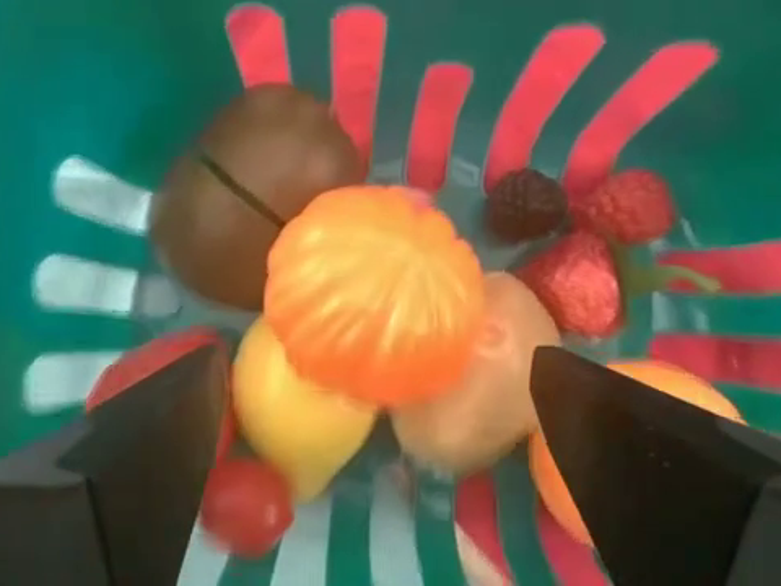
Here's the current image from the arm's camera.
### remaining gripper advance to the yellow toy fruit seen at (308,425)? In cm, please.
Roughly 1.1 cm.

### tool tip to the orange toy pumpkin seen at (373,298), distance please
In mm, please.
Roughly 17 mm.

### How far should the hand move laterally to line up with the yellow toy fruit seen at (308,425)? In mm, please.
13 mm to the left.

